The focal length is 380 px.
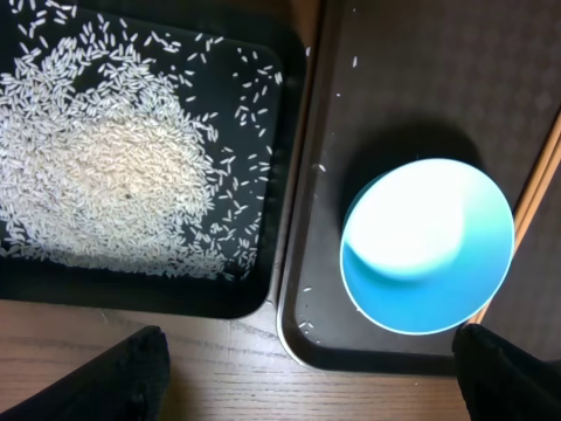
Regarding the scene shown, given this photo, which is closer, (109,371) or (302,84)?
(109,371)

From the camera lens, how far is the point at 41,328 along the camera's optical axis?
28.8 cm

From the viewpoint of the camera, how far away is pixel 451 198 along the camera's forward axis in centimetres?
27.4

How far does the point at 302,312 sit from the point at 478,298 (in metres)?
0.129

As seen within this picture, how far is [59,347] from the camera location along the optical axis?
293 mm

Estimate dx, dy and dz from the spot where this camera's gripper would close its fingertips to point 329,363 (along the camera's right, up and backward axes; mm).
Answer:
(33, -88, -207)

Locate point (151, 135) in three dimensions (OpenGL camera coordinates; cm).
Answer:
(-8.4, 4.9, -25.5)

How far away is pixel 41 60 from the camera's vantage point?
0.244m

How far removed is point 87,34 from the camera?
0.242 metres

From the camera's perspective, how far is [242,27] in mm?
238

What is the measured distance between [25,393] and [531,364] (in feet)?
1.153

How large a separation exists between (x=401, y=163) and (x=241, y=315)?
6.13 inches

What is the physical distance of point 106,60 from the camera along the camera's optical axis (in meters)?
0.246

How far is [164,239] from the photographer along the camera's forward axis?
0.900 ft

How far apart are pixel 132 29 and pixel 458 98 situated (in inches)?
8.85

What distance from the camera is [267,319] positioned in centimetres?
30.0

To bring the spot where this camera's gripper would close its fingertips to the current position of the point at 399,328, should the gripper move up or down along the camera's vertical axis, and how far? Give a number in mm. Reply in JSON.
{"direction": "down", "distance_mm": 47}

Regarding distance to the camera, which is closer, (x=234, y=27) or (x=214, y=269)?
(x=234, y=27)

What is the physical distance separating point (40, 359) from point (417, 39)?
0.359 meters

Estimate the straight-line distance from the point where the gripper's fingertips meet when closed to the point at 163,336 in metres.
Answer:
0.036

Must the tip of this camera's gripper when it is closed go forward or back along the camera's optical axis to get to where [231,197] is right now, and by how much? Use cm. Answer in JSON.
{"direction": "forward", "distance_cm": 17.6}

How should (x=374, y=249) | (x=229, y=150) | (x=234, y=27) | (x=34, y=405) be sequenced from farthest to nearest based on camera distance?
1. (x=374, y=249)
2. (x=229, y=150)
3. (x=234, y=27)
4. (x=34, y=405)

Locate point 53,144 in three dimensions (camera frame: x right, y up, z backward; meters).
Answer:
(-0.146, 0.043, -0.255)

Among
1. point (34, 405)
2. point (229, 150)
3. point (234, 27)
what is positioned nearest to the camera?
point (34, 405)

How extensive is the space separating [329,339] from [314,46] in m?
0.220

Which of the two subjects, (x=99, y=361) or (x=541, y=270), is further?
(x=541, y=270)

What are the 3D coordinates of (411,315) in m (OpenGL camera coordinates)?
(0.095, -0.076, -0.268)
